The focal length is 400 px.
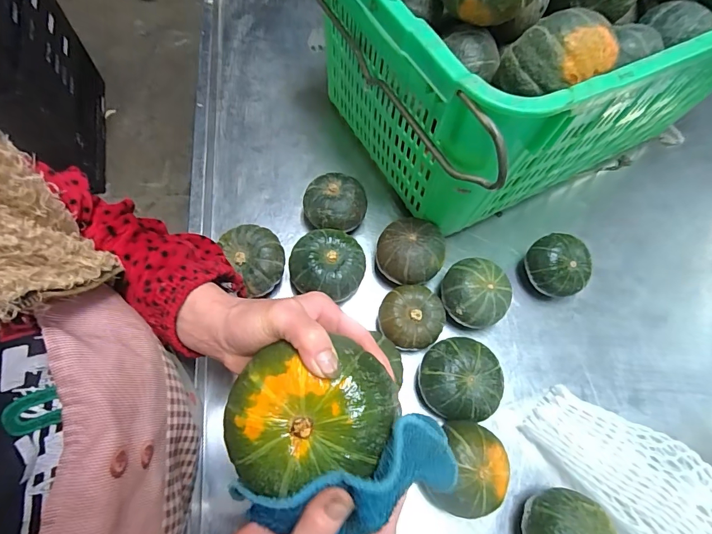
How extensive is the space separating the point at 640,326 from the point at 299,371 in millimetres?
572

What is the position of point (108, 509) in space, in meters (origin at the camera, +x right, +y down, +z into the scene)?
(-0.138, 0.134, 0.215)

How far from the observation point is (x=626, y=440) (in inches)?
18.89

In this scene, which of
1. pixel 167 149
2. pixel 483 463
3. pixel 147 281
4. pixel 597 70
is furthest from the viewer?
pixel 167 149

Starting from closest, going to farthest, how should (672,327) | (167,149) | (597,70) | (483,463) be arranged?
(597,70)
(483,463)
(672,327)
(167,149)

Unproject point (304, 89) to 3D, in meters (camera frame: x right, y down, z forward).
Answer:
(-0.101, -0.339, 0.757)

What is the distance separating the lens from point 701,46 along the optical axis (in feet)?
1.348

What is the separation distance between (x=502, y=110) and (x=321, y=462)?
313 mm

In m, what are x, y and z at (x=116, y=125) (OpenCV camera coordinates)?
(-1.117, -0.660, 1.810)

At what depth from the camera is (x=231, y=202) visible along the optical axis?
25.03 inches

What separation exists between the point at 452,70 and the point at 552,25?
108 mm

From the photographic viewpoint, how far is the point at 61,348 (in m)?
0.221

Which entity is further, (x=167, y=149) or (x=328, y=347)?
(x=167, y=149)

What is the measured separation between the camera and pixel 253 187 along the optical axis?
0.649 metres

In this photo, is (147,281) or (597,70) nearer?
(147,281)

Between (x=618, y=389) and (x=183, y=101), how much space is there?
220.8 centimetres

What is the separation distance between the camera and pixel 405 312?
523 mm

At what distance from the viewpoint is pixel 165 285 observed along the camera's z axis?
1.021ft

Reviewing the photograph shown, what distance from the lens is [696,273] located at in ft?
2.134

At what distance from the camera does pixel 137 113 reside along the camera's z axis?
81.56 inches

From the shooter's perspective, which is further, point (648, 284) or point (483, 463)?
point (648, 284)

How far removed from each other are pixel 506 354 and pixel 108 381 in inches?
19.21

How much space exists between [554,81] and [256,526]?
0.447 meters
